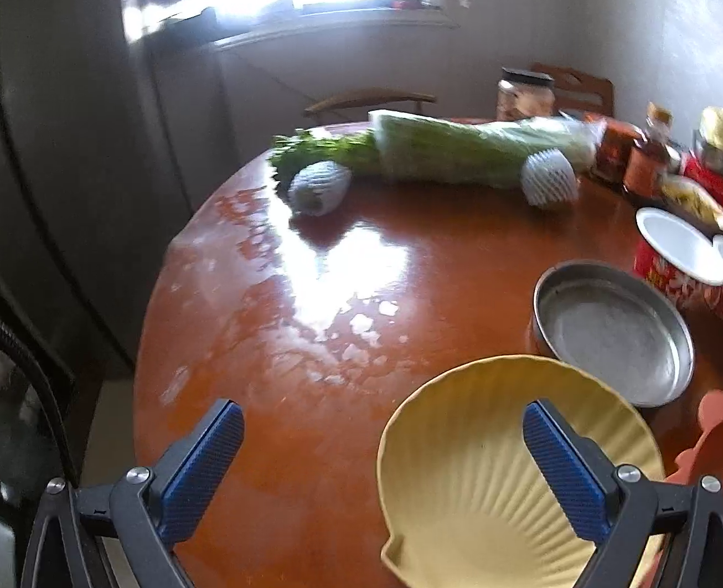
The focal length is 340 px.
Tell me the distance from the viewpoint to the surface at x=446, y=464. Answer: 150 millimetres
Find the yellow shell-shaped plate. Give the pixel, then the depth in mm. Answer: x=478, y=514, 132 millimetres
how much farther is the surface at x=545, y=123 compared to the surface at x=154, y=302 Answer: 91 millimetres
